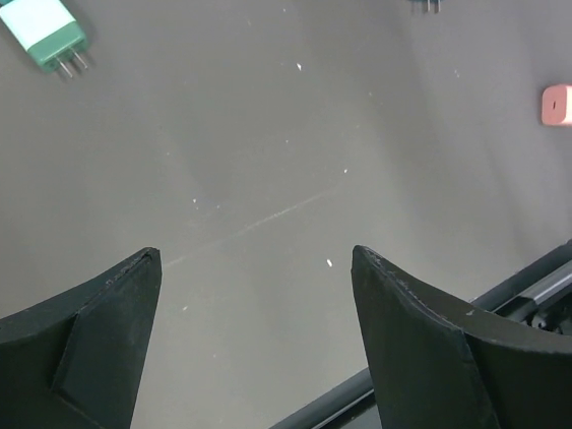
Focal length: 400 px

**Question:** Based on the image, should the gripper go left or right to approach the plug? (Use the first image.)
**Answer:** left

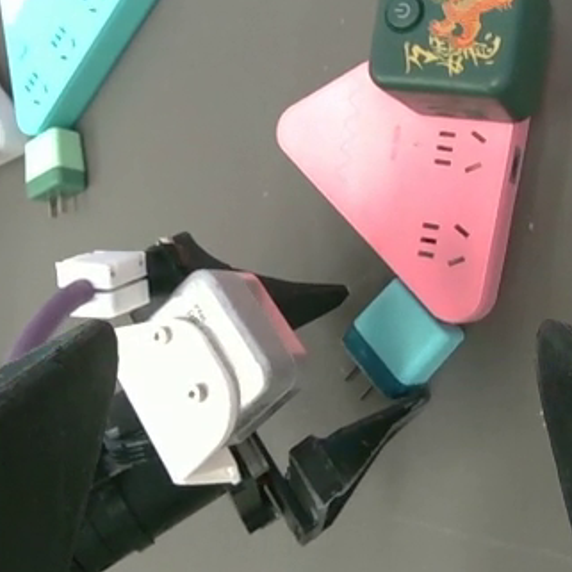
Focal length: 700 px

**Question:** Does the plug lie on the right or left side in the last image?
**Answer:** right

